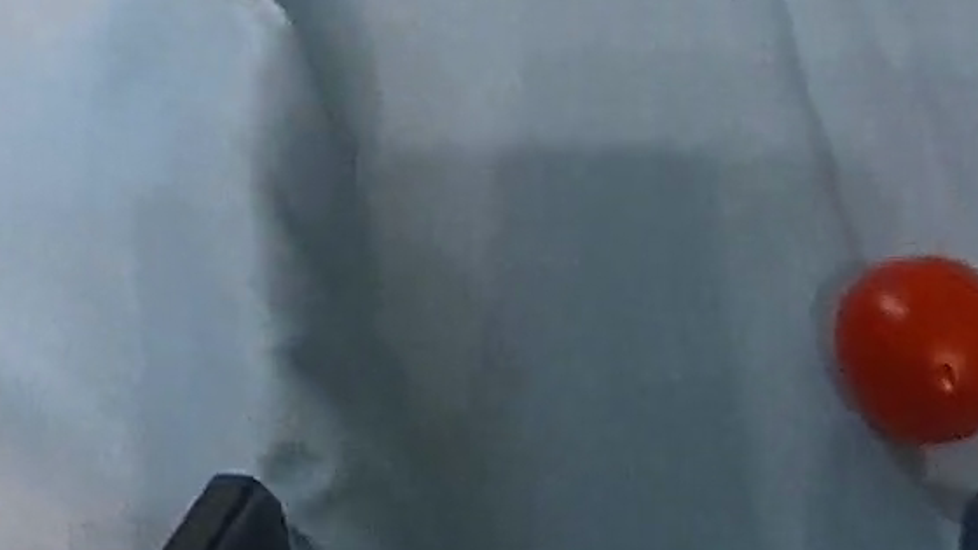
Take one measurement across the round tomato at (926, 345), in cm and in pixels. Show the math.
Real span ≈ 2.9 cm
Edges: (926, 257), (926, 447)
Span in pixels = 447 - 257 = 190 px
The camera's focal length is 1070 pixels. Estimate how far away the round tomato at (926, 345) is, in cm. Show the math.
Distance = focal length · real span / span in pixels = 1070 · 2.9 / 190 = 16.3 cm
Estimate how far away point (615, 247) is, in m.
0.18
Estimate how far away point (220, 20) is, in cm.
16.0
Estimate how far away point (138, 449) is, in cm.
14.3
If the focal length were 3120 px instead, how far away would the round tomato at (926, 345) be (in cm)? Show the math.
Distance = focal length · real span / span in pixels = 3120 · 2.9 / 190 = 47.6 cm
